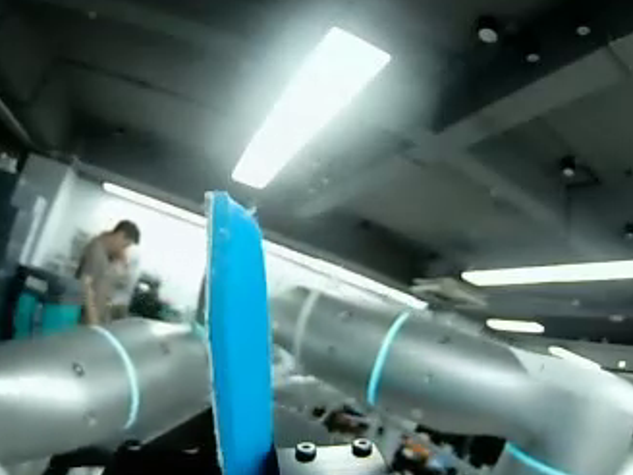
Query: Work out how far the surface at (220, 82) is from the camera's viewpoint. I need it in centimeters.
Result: 313.4cm from the camera.
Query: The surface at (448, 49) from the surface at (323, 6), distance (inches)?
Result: Looks like 31.7in.
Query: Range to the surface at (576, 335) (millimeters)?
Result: Roughly 5243mm from the viewpoint.
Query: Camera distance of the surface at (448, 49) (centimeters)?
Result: Around 224.5cm.
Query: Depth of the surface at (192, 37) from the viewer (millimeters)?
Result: Looks like 2655mm.
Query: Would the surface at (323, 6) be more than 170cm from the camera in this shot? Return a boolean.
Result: true
